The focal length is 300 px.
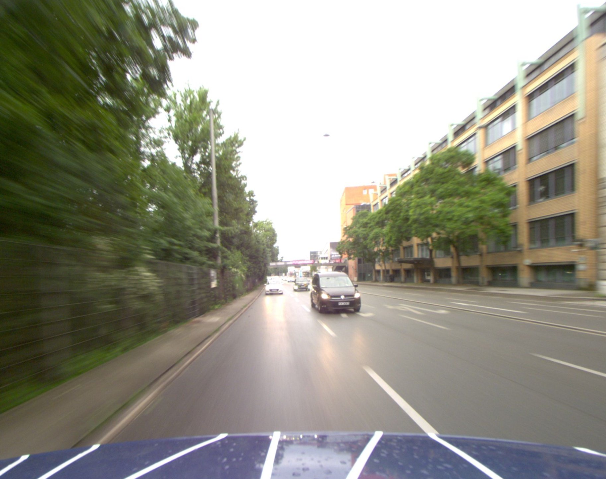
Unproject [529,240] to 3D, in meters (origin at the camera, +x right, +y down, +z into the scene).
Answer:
(21.86, 0.37, 31.65)

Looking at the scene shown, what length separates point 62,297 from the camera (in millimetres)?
4429

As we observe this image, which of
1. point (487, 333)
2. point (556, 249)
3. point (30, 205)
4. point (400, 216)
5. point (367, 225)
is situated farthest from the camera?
point (367, 225)

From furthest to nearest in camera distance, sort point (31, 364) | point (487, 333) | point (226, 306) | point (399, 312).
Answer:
point (226, 306) > point (399, 312) > point (487, 333) > point (31, 364)

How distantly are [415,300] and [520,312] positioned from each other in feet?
20.0

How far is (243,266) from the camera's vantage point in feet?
89.3

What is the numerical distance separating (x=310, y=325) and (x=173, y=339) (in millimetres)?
4636

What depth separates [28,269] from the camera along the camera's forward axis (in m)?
4.35

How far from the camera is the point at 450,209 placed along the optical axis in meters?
29.0

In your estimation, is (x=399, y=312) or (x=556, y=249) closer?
(x=399, y=312)

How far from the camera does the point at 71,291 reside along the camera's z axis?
16.8 feet

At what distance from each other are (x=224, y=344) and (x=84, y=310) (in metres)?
3.40

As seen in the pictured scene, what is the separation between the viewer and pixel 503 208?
98.9 feet

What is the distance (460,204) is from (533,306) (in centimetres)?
1653

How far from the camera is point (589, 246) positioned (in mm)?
21167

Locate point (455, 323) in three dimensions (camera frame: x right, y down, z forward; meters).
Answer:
(4.85, 2.74, 9.84)

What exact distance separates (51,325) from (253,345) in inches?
169

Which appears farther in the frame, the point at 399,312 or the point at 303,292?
the point at 303,292

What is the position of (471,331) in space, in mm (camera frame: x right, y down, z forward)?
(4650, 2592, 8541)

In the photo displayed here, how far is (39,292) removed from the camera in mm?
4016

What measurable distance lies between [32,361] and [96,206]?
296 cm

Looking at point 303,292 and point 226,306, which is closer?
point 226,306

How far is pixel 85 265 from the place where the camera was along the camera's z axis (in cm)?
532
